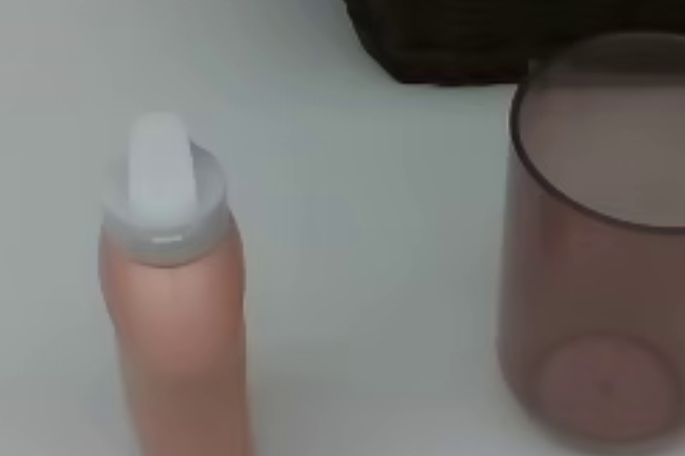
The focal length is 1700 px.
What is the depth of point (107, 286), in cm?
38.6
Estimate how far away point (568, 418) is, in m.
0.446
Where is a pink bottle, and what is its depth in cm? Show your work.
Pixel: (183, 353)
Edge pixels: (117, 339), (245, 326)
Size in pixels = √((245 - 117)² + (339 - 326)²) = 129 px
True size ≈ 2.9 cm
Depth = focal length · true size / size in pixels = 1700 · 2.9 / 129 = 38.2 cm
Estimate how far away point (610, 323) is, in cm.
41.0
